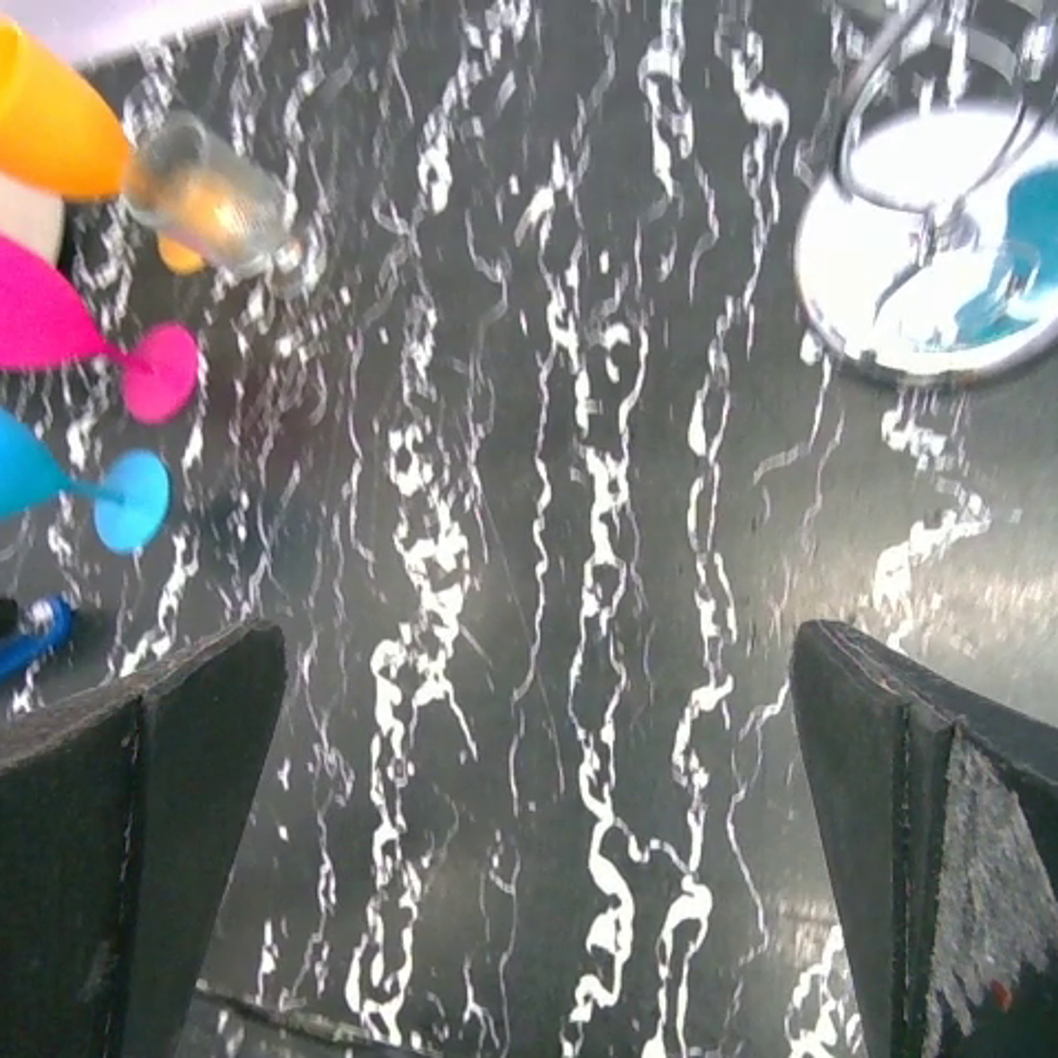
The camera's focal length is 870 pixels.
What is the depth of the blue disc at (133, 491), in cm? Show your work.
Actual size ≈ 7.7 cm
Edge pixels: (133, 450), (133, 552)
Apparent size = 552 − 450 = 102 px
Depth = focal length × actual size ÷ apparent size = 870 × 7.7 ÷ 102 = 65.7 cm
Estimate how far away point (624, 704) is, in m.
0.450
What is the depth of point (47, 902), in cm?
8.0
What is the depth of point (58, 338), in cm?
54.7
